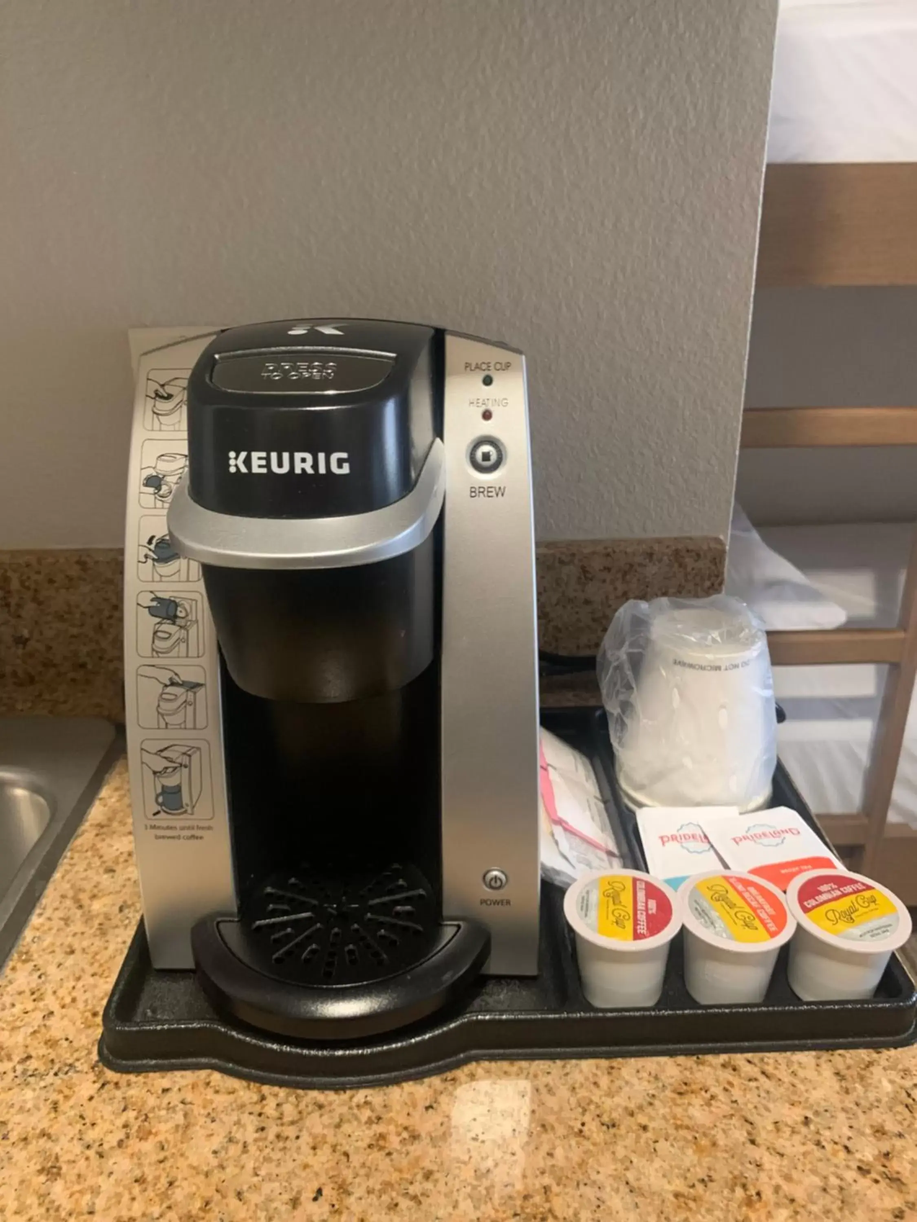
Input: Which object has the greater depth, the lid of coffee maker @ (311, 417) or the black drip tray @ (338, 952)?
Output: My answer is the black drip tray.
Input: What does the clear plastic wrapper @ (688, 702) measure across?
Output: About 83mm across.
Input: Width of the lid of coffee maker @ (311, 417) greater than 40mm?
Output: Yes
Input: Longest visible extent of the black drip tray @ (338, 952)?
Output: Looks like 122mm.
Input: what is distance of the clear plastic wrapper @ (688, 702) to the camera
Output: The camera is 657mm from the clear plastic wrapper @ (688, 702).
